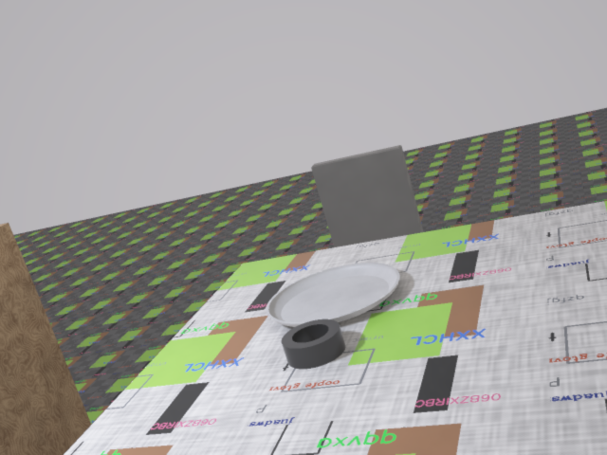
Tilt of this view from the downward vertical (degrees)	75°
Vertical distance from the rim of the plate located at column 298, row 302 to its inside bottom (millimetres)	9mm
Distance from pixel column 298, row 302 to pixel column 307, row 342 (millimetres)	136mm
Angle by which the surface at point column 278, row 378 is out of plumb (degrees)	90°
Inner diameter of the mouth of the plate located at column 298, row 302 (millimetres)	128mm
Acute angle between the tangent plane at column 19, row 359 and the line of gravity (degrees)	0°
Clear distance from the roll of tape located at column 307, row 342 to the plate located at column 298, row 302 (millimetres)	12mm
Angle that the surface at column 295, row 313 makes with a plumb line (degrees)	90°
